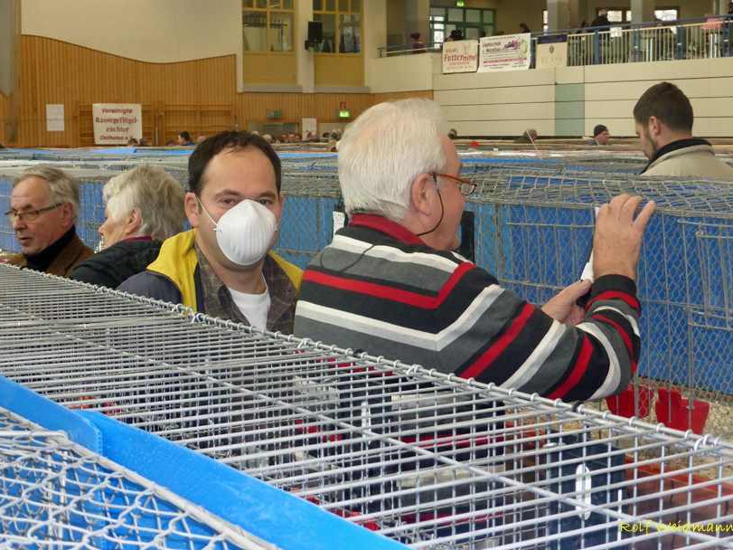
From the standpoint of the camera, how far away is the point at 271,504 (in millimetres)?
733

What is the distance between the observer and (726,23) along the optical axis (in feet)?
60.1

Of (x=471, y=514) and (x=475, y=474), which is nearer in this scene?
(x=471, y=514)

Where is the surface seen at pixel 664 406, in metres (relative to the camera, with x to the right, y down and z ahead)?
(1.26, 0.56, 3.73)

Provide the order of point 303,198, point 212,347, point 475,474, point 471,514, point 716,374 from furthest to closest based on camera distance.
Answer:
1. point 303,198
2. point 716,374
3. point 212,347
4. point 475,474
5. point 471,514

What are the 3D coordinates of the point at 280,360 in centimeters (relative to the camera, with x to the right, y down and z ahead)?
(-13, 13, 133)

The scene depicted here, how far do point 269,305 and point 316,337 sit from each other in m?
0.81

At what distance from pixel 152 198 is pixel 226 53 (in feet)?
73.9

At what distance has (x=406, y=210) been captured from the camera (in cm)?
195

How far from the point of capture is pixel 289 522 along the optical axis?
2.35ft

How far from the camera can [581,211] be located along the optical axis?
4.26 m

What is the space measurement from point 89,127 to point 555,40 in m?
12.3

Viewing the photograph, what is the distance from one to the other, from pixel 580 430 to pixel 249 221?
162cm

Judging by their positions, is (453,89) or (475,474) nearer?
(475,474)

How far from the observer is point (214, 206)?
259 cm

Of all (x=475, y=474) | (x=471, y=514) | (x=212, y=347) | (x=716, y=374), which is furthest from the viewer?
(x=716, y=374)

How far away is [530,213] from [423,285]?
285cm

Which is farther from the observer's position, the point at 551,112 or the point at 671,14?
the point at 671,14

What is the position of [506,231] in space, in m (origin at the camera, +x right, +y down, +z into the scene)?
(0.69, -0.22, 4.35)

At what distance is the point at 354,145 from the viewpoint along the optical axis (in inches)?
77.3

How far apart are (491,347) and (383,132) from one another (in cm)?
57

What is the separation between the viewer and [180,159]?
280 inches

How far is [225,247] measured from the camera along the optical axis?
8.16 ft
